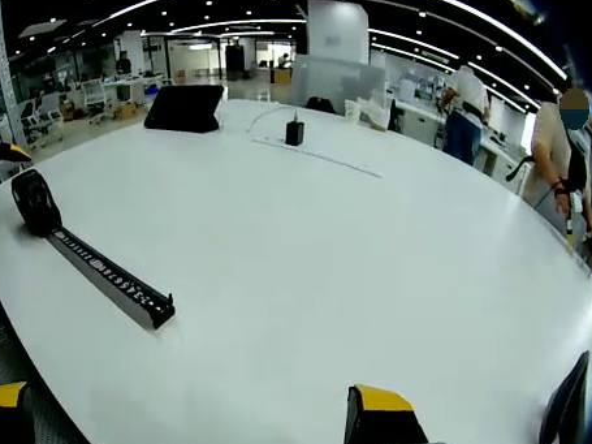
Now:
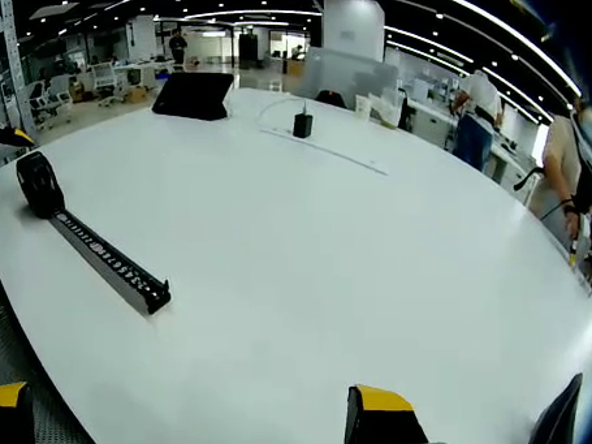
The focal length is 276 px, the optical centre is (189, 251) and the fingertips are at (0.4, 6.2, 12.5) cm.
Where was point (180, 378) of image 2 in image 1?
[187, 390]
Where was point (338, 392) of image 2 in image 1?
[339, 393]
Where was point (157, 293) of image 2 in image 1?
[161, 307]
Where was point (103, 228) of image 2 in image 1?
[101, 245]
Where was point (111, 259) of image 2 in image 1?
[112, 275]
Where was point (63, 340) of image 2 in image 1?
[65, 357]
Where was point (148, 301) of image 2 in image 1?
[153, 315]
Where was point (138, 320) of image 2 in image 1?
[142, 335]
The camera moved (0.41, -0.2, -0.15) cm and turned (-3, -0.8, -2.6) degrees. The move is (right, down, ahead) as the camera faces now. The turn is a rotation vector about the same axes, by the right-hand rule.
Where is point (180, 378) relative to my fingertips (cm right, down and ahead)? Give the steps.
Match in image 1: (187, 390)
Lens distortion: too large to triangulate
Depth ≈ 17.9 cm
Right of the camera ≈ -0.7 cm
Down from the camera ≈ 8.8 cm
From the fingertips = (right, down, depth) − fingertips = (-0.7, 8.8, 17.9) − (0.4, 6.2, 12.5) = (-1.1, 2.6, 5.4) cm
Between the fingers? no
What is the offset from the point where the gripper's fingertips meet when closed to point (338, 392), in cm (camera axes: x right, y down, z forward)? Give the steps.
Match in image 1: (339, 393)
Lens distortion: too large to triangulate
Depth ≈ 15.9 cm
Right of the camera ≈ 10.7 cm
Down from the camera ≈ 10.1 cm
From the fingertips = (right, down, depth) − fingertips = (10.7, 10.1, 15.9) − (0.4, 6.2, 12.5) = (10.3, 3.9, 3.4) cm
Between the fingers? no
